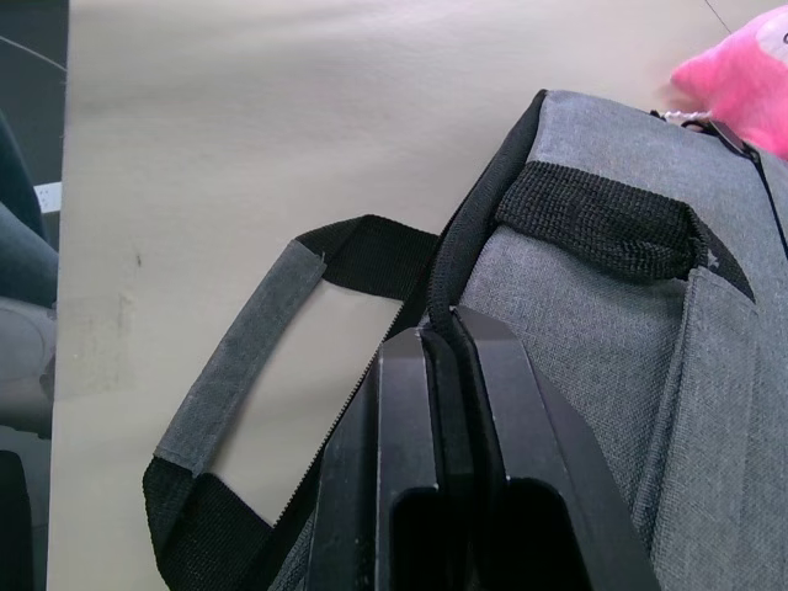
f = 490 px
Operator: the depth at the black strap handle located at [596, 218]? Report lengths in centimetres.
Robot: 12.9cm
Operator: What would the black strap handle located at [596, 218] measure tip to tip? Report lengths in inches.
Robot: 2.1in
